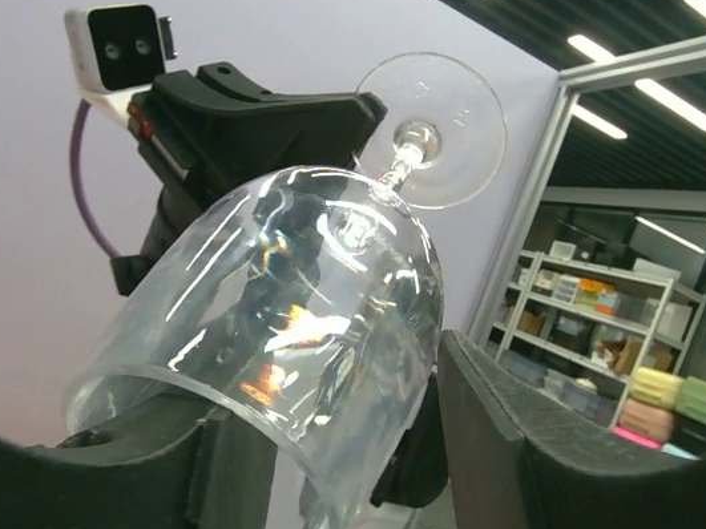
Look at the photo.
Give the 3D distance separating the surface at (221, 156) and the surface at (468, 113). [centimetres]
12.1
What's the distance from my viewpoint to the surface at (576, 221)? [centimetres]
506.2
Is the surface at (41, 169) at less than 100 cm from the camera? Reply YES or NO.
YES
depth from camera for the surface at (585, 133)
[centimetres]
425.7
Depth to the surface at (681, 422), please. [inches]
138.3
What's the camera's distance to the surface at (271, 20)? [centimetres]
74.7
